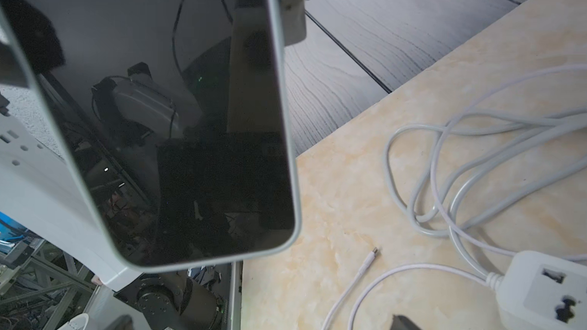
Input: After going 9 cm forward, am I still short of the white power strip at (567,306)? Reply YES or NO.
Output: NO
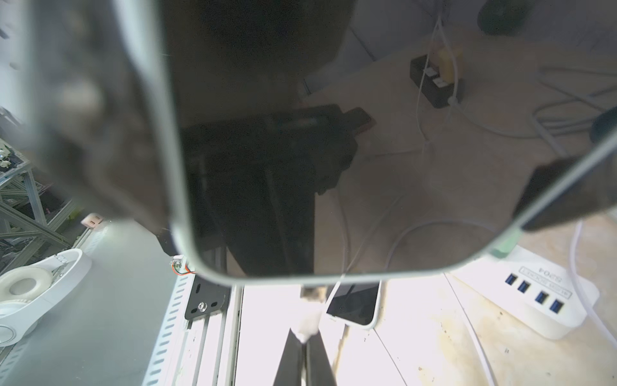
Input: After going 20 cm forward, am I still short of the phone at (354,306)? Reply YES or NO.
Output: NO
